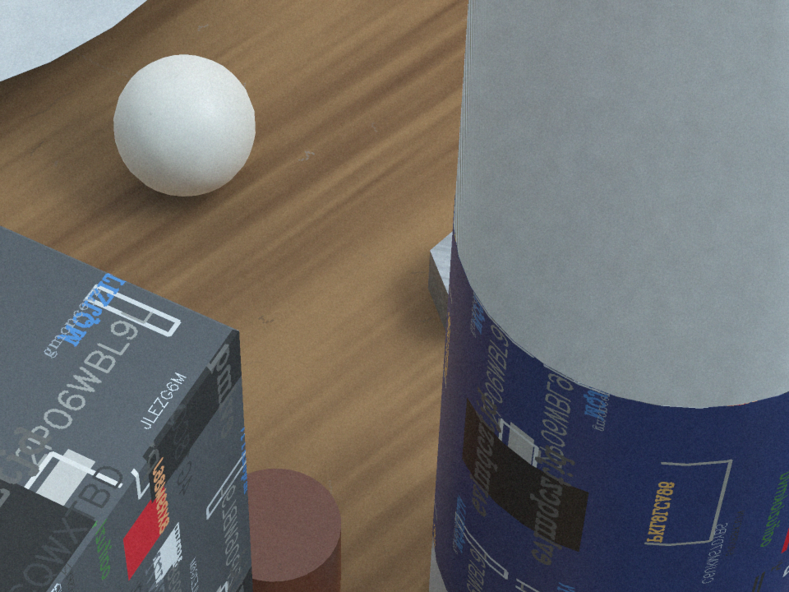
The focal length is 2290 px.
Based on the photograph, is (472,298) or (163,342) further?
(472,298)

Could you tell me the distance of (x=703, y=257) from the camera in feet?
1.282

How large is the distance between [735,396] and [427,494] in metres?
0.184

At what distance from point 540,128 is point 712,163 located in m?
0.031

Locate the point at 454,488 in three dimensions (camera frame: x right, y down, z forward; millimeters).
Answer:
(13, 42, 499)

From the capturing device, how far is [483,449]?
0.471 m

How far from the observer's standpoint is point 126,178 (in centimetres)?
66.0

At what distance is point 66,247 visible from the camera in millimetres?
644

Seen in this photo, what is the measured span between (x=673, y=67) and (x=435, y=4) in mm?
348

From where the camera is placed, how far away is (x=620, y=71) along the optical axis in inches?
14.39

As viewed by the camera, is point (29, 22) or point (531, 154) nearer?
point (531, 154)

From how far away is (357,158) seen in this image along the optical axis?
66.6cm

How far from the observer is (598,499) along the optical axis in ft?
1.493

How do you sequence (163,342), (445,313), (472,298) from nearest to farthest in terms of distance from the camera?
(163,342) < (472,298) < (445,313)

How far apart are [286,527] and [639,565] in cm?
9.5

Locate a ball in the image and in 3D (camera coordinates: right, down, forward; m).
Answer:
(184,125), at (-0.057, -0.047, 0.626)

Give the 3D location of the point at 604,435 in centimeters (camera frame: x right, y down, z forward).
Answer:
(4.0, 2.7, 43.8)

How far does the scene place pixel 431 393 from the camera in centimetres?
61.6
